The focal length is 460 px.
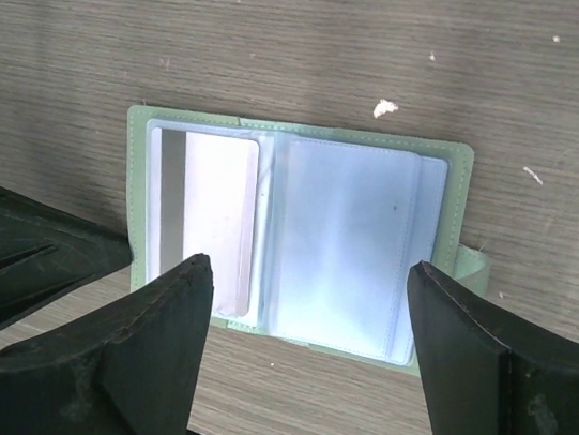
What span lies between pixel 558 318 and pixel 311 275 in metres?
0.106

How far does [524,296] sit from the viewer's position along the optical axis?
18.7cm

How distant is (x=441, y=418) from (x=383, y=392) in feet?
0.383

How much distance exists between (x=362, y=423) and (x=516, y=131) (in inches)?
6.08

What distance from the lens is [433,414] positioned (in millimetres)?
116

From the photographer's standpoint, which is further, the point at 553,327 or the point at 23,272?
the point at 23,272

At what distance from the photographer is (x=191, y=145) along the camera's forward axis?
224 mm

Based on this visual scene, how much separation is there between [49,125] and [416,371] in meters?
0.225

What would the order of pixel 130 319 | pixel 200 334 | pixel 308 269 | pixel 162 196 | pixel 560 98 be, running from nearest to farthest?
pixel 130 319 → pixel 200 334 → pixel 560 98 → pixel 308 269 → pixel 162 196

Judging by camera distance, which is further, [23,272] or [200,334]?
[23,272]

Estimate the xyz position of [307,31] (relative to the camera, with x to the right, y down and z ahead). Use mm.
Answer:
(8, -79, 196)

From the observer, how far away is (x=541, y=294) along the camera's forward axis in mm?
184

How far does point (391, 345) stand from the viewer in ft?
0.675

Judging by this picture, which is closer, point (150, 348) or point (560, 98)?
point (150, 348)

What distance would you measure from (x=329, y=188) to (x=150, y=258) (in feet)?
0.338

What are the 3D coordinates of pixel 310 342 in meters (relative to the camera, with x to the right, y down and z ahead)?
(0.010, 0.059, 0.219)

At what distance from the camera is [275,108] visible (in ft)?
0.683

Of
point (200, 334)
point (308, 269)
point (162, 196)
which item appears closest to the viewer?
point (200, 334)

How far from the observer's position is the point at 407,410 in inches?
8.52

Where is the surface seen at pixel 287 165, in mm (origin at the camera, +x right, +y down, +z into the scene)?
(-1, -23, 209)

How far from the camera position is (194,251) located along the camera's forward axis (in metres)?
0.232

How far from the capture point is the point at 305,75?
20.0 centimetres

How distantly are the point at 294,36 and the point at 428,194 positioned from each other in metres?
0.088
